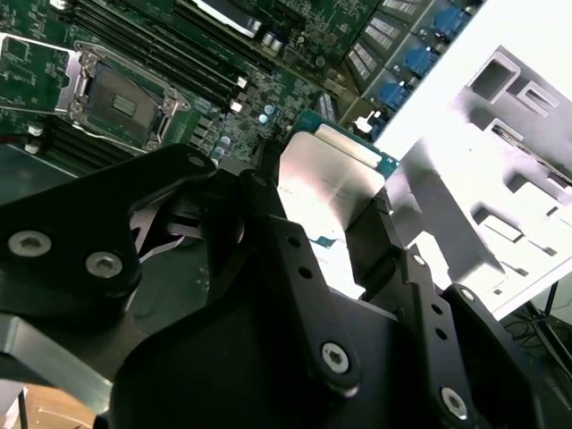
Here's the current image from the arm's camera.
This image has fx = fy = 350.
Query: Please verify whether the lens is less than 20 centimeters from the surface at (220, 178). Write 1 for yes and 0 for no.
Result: 1
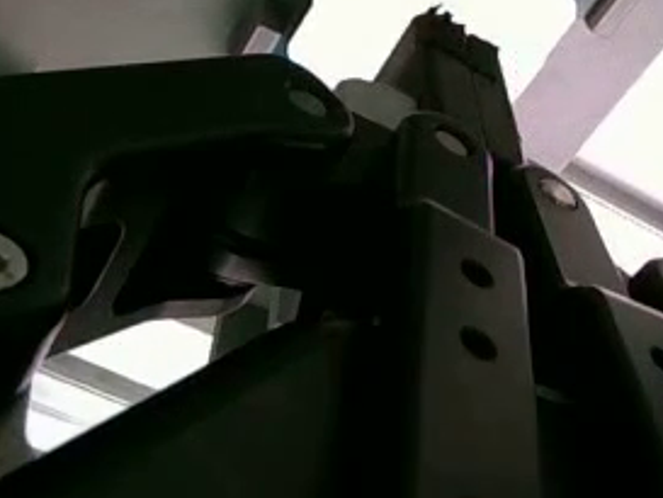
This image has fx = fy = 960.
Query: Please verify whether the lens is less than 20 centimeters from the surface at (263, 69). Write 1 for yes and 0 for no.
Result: 1
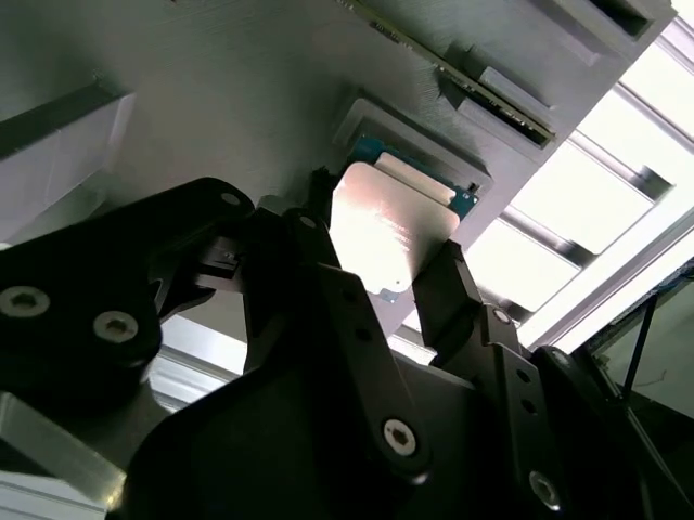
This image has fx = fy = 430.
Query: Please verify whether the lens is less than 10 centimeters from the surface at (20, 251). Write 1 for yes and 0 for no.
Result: 1
